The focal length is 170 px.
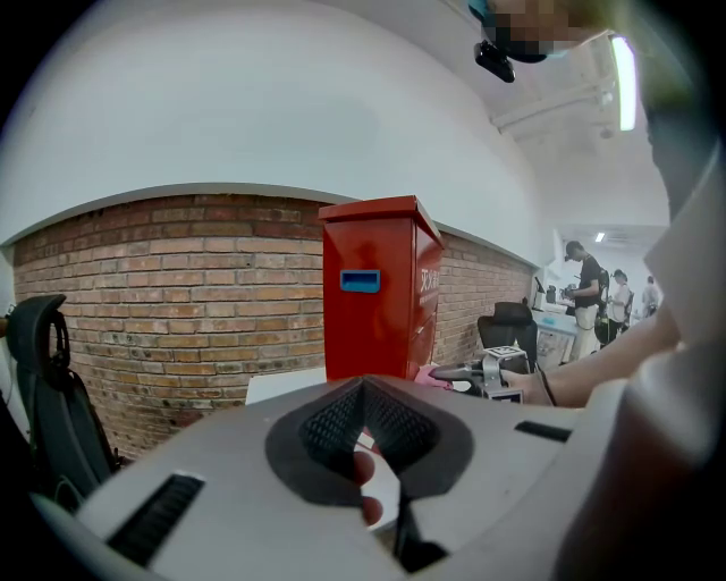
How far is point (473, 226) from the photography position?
89.9 centimetres

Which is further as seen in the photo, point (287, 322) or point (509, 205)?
point (509, 205)

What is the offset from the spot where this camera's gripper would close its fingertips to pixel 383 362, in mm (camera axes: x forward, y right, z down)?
(172, 32, 70)

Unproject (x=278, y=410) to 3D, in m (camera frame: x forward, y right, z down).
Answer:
(0.066, -0.038, 0.056)

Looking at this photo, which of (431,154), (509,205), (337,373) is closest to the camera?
(337,373)

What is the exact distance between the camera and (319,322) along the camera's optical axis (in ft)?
2.283

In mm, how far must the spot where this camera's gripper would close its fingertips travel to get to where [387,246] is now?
198

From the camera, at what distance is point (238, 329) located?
560 mm

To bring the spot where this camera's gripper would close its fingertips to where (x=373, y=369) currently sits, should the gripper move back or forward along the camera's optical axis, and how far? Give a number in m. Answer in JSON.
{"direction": "forward", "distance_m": 0.184}

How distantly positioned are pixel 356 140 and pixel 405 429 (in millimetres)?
801

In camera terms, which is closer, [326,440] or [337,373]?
[326,440]

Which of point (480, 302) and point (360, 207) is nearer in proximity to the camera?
point (360, 207)

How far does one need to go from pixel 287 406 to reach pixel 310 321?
637 millimetres

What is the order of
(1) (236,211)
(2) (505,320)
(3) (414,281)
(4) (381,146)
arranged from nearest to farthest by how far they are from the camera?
(3) (414,281), (1) (236,211), (4) (381,146), (2) (505,320)

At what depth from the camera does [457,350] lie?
1204mm

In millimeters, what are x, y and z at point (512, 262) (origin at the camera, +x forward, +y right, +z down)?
(1575, 1729, -326)

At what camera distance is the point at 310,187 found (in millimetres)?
496

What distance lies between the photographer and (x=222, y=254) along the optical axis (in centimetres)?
51.1

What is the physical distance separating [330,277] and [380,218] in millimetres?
144

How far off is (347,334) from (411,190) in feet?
2.206

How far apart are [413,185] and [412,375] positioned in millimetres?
741

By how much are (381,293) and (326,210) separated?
18.9 cm

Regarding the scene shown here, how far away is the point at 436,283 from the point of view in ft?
1.459

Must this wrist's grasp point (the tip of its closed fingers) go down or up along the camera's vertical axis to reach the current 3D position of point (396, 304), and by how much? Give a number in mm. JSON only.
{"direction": "up", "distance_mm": 32}

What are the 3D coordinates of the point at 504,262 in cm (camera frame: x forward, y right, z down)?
(145.9, 148.0, -29.5)

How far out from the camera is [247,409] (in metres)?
0.063

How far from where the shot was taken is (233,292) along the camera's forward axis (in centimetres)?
54.2
